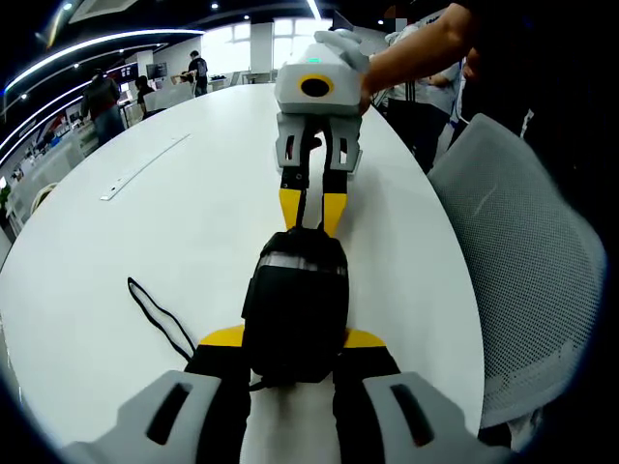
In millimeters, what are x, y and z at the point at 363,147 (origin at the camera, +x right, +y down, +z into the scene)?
(135, -194, 407)

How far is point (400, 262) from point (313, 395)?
0.157m

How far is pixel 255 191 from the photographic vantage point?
264 millimetres

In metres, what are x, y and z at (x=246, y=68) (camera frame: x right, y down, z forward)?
(-1.510, -4.528, 3.997)

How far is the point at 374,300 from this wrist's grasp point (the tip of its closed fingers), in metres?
0.082

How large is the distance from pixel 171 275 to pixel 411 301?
0.233m

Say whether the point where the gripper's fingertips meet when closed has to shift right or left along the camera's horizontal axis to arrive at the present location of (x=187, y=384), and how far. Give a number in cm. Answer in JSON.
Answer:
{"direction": "left", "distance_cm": 4.4}

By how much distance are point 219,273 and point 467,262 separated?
0.335 metres

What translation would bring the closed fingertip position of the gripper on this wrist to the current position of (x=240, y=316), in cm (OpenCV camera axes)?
(-5.3, 0.7, 3.5)

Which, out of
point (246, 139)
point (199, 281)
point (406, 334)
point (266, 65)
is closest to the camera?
point (406, 334)

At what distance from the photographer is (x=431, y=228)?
241mm

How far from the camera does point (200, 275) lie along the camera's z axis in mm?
172

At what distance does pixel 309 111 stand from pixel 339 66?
6.1 cm

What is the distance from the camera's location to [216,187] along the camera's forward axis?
269 mm

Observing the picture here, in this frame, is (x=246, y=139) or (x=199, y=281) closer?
(x=199, y=281)

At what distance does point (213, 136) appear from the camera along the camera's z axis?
1.365 feet

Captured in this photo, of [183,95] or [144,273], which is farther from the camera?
[183,95]

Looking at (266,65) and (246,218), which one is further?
(266,65)

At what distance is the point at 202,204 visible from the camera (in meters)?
0.241

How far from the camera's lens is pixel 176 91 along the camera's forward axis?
1262 millimetres

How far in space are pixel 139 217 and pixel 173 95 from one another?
6.150 ft

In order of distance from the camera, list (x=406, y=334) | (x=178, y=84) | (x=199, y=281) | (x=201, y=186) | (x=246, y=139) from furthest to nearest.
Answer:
(x=178, y=84)
(x=246, y=139)
(x=201, y=186)
(x=199, y=281)
(x=406, y=334)

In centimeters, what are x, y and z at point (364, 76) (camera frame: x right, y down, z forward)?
(7.5, -19.1, 18.3)

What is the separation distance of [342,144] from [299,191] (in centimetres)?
6.4

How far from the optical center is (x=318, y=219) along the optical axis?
0.768 feet

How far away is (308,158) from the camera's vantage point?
0.190m

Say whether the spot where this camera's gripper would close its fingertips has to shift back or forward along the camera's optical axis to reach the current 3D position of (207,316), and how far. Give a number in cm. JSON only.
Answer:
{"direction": "forward", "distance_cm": 3.1}
